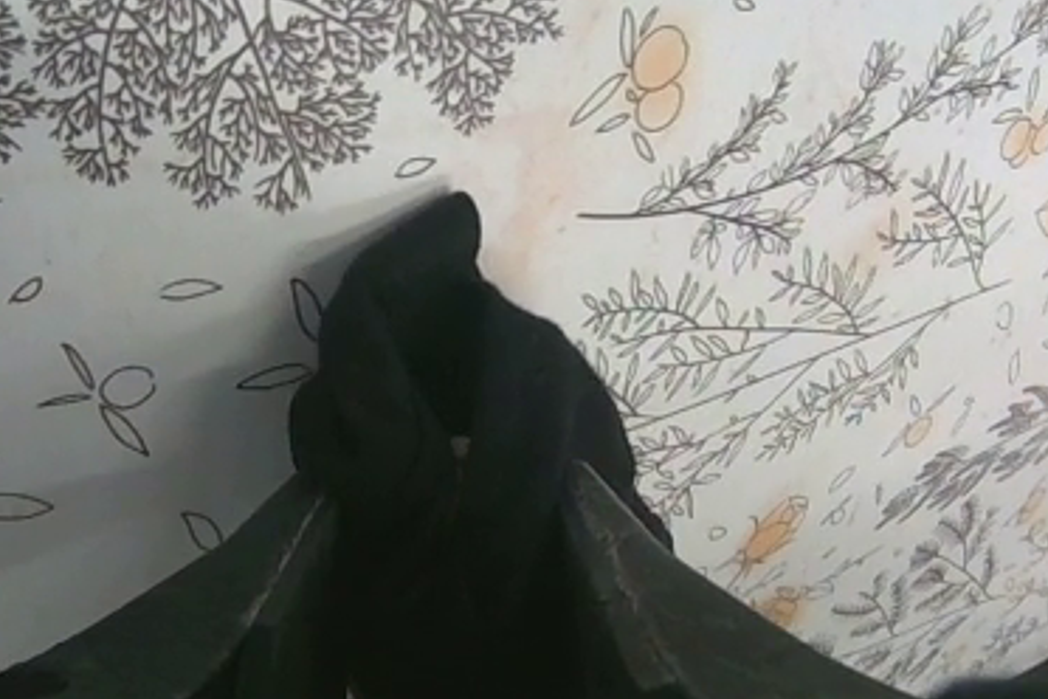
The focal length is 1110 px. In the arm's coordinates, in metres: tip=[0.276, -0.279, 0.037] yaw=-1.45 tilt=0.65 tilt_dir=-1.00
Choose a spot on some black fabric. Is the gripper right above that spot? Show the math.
Black fabric: at (454, 607)
Spot straight below the gripper: (449, 482)
Offset right in the picture ≈ -0.012 m
Offset up in the picture ≈ 0.000 m
Picture right, in the arm's axes = (cos(yaw), sin(yaw)) = (cos(-1.45), sin(-1.45)) = (0.121, -0.993)
Picture up, in the arm's axes = (-sin(yaw), cos(yaw)) = (0.993, 0.121)
Move = offset right × picture right + offset up × picture up = -0.012 × (0.121, -0.993) + 0.000 × (0.993, 0.121) = (-0.001, 0.012) m
Goal = tip + move = (0.276, -0.279) + (-0.001, 0.012) = (0.275, -0.267) m
Length of the move = √((-0.001)² + 0.012²) = 0.012 m
Lined up (within 0.02 m)? 0.012 < 0.02, so yes
